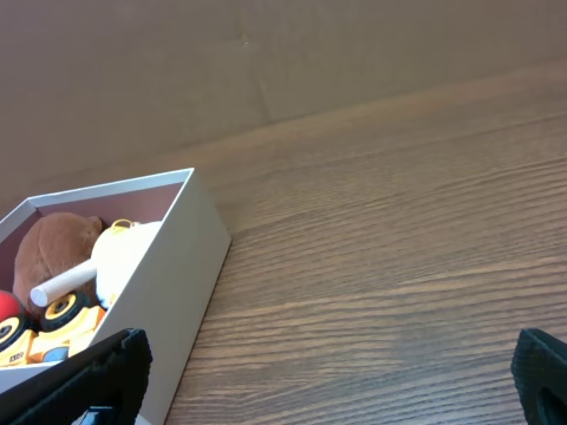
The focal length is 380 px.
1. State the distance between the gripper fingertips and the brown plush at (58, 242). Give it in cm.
Roughly 32.4cm.
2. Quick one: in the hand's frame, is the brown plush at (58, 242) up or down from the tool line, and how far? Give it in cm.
Down: 8.8cm.
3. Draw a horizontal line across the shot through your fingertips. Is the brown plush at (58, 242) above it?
Yes.
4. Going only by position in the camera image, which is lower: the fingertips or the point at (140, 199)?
The fingertips.
